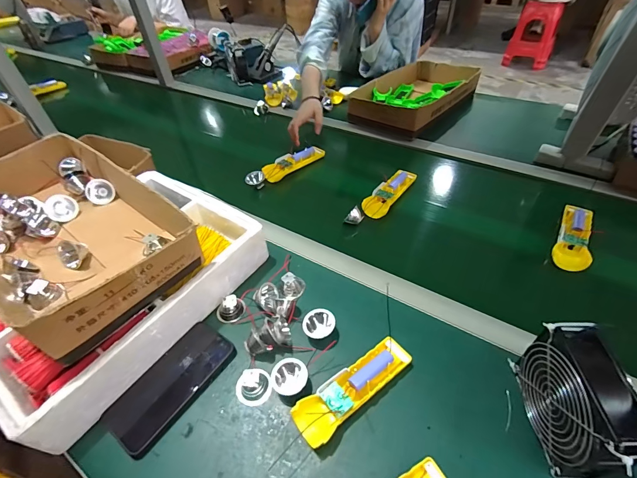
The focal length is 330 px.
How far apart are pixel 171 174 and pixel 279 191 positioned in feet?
2.823

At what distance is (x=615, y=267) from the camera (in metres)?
1.056

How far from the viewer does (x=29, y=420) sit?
0.350 meters

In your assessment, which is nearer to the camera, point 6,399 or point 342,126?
point 6,399

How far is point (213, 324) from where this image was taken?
1.664 ft

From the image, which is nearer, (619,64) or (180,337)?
(180,337)

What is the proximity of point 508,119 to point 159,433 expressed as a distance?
1148mm

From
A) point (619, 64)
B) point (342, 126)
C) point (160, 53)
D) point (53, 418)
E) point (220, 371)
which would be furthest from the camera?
point (160, 53)

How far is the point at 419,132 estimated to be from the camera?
2.776 feet

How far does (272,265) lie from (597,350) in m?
0.444

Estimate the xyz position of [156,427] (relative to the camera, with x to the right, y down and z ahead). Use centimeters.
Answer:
(-19.8, 23.1, 40.5)

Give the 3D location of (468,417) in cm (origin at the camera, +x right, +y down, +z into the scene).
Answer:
(17.9, 21.2, 39.6)

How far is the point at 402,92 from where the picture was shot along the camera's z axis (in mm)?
1037

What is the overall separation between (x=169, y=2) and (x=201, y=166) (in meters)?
0.941

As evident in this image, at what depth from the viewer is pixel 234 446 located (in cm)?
39.0

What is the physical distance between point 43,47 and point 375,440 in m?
2.324

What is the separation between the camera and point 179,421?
16.14 inches

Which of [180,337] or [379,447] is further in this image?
[180,337]

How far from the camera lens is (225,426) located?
1.330 ft

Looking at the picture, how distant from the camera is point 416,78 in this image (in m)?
1.113

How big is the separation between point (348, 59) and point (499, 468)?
1194 millimetres

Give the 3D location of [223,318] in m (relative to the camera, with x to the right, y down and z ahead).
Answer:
(-0.147, 0.122, 0.513)

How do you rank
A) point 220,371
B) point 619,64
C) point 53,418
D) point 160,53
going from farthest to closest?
point 160,53 → point 619,64 → point 220,371 → point 53,418
